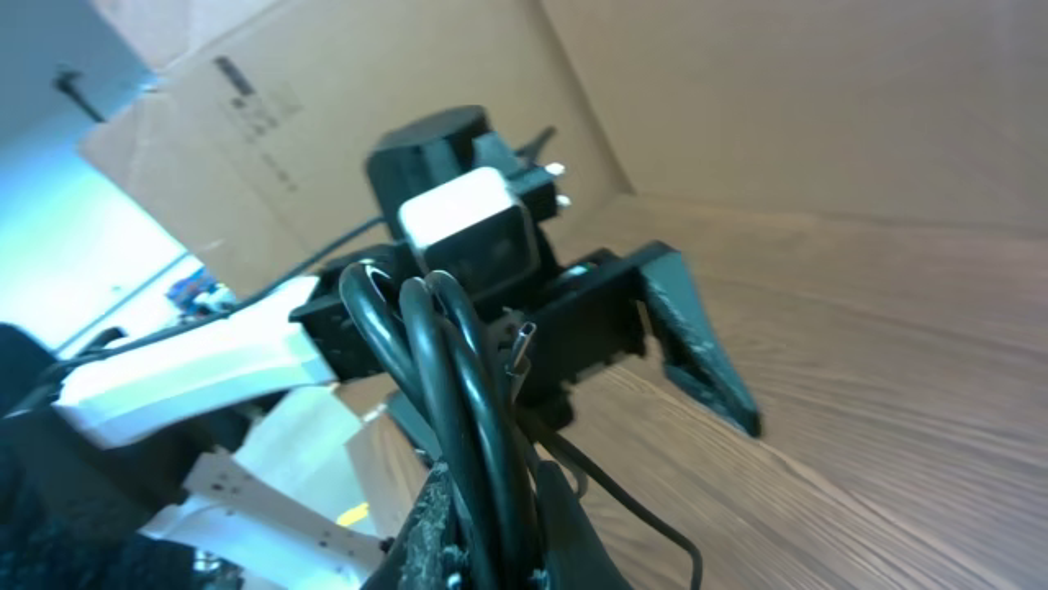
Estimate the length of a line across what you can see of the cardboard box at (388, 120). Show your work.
Actual span ≈ 88.7 cm
Opposite edges: (106, 175), (576, 85)
Span in pixels = sqrt((576 - 106)^2 + (175 - 85)^2) = 479 px
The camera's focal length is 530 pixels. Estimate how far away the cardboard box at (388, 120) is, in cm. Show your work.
Distance = focal length * actual span / span in pixels = 530 * 88.7 / 479 = 98.1 cm
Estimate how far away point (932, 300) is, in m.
0.598
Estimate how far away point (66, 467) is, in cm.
35.6
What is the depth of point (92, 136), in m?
0.835
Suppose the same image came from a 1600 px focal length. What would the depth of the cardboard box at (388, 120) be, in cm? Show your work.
Distance = focal length * actual span / span in pixels = 1600 * 88.7 / 479 = 296.3 cm
